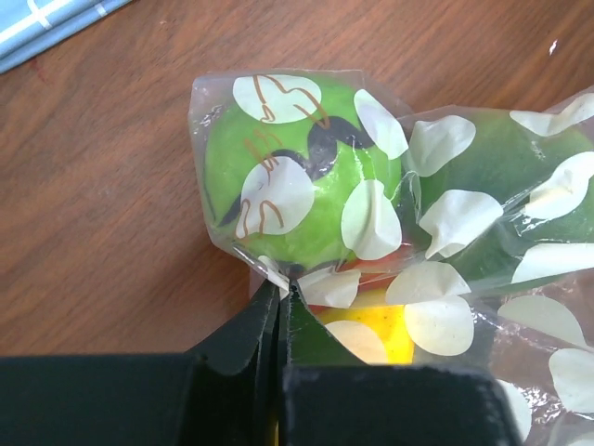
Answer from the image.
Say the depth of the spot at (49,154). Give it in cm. 17.1 centimetres
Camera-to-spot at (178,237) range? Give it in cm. 19.0 centimetres
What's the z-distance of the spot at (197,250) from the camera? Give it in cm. 19.2 centimetres
